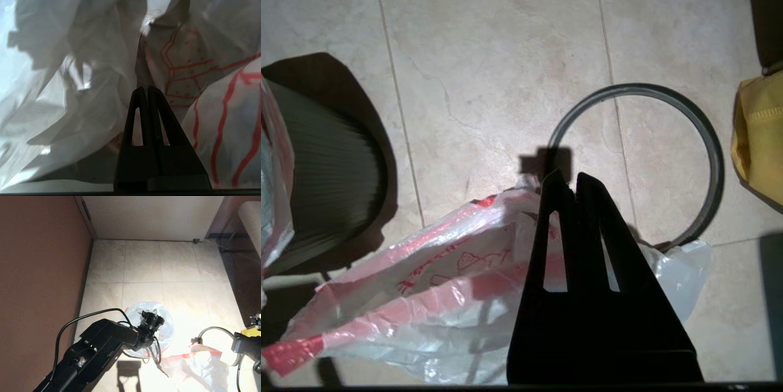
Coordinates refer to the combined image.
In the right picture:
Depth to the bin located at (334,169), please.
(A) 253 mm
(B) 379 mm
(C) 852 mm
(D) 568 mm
(B)

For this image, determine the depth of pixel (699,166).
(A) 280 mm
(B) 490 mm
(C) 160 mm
(B)

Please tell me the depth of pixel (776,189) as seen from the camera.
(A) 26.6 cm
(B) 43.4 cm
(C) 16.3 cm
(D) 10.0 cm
(B)

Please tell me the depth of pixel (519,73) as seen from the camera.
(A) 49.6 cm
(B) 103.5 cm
(A)

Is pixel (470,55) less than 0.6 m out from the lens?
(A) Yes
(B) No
(A)

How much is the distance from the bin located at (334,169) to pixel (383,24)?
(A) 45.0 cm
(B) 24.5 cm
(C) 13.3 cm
(B)

